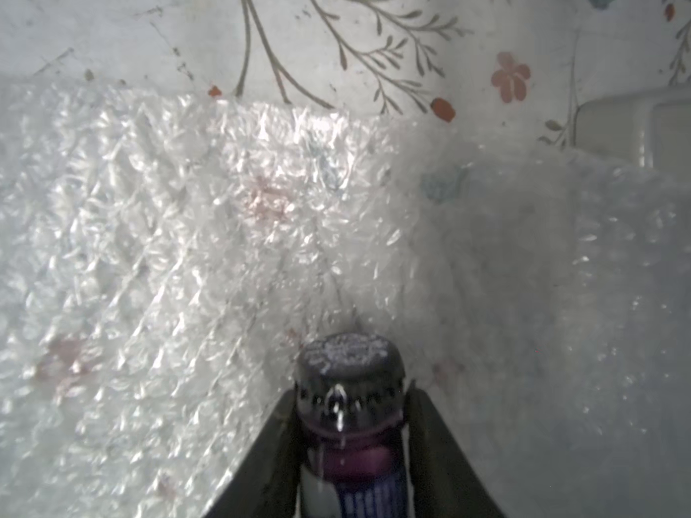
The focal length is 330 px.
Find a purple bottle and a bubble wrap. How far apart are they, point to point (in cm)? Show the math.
Purple bottle: pixel (350, 370), depth ≈ 7.8 cm
Bubble wrap: pixel (139, 238), depth ≈ 9.7 cm
Gap across the image ≈ 6.8 cm
Depth gap = 9.7 - 7.8 = 1.9 cm
Distance = sqrt(gap across the image^2 + depth gap^2) = sqrt(6.8^2 + 1.9^2) = 7.1 cm
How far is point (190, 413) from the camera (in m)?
0.104
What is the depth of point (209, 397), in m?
0.105
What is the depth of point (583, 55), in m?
0.129
